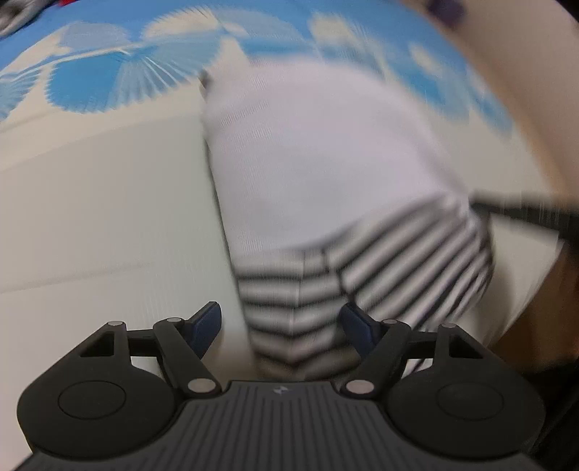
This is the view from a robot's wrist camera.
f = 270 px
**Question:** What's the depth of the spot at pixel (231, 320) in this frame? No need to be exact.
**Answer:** 17 cm

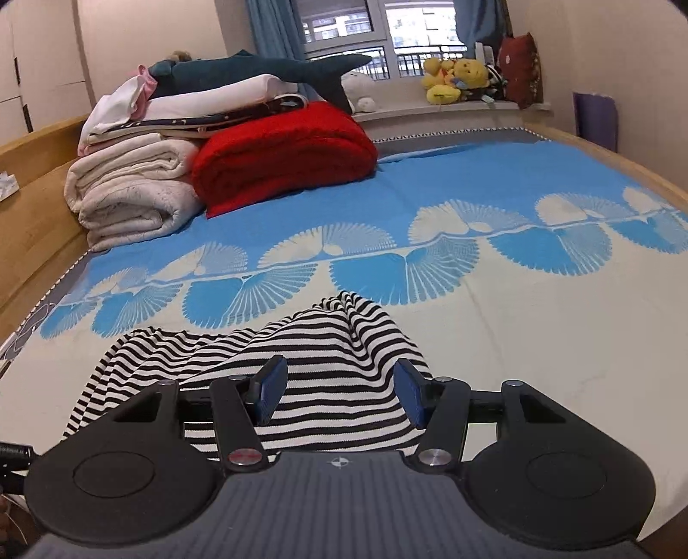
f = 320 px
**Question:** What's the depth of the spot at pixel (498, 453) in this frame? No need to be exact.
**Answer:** 5 cm

